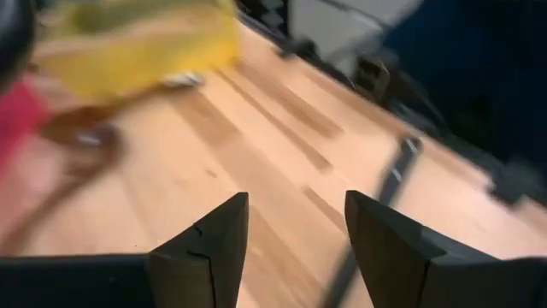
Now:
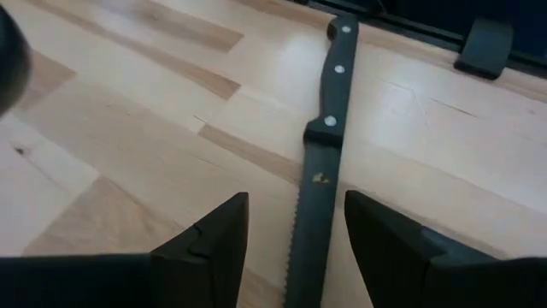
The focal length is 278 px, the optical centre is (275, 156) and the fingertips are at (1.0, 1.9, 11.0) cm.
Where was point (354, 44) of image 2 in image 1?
[414, 156]
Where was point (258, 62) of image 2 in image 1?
[348, 151]
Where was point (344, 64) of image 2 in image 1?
[401, 172]
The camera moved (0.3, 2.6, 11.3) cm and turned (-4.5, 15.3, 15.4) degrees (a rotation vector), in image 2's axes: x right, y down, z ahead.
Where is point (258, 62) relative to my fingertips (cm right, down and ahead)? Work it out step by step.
Same point in image 1: (348, 151)
Lens distortion: small
With the camera's turn undone = (348, 151) rotated by (4.5, -15.3, -15.4) degrees = (266, 121)
Disparity in y = 121 - 62 = 59 px
Pixels from centre = 121 - 156 = -35 px
Depth = (focal length * move down - pixels from centre * move ahead) / disparity = (278 * 2.6 - (-35) * 11.3) / 59 = (722.8 - (-395.5)) / 59 = 1118.3 / 59 = 19.0 cm
Right of the camera = (x - centre x) * depth / focal length = (258 - 275) * 19.0 / 278 = -1.2 cm
Down from the camera = (y - centre y) * depth / focal length = (62 - 156) * 19.0 / 278 = -6.4 cm
From the fingertips = (right, down, depth) - fingertips = (-1.2, -6.4, 19.0) - (1.0, 1.9, 11.0) = (-2.2, -8.3, 8.0) cm
Is that point where the fingertips would close? no
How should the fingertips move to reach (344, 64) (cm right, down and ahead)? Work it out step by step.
Same point in image 1: (401, 172)
Lens distortion: small
With the camera's turn undone = (401, 172) rotated by (4.5, -15.3, -15.4) degrees = (317, 128)
Disparity in y = 128 - 64 = 64 px
Pixels from centre = 128 - 156 = -28 px
Depth = (focal length * move down - pixels from centre * move ahead) / disparity = (278 * 2.6 - (-28) * 11.3) / 64 = (722.8 - (-316.4)) / 64 = 1039.2 / 64 = 16.2 cm
Right of the camera = (x - centre x) * depth / focal length = (344 - 275) * 16.2 / 278 = 4.0 cm
Down from the camera = (y - centre y) * depth / focal length = (64 - 156) * 16.2 / 278 = -5.4 cm
From the fingertips = (right, down, depth) - fingertips = (4.0, -5.4, 16.2) - (1.0, 1.9, 11.0) = (3.0, -7.3, 5.2) cm
Is that point where the fingertips would close? no
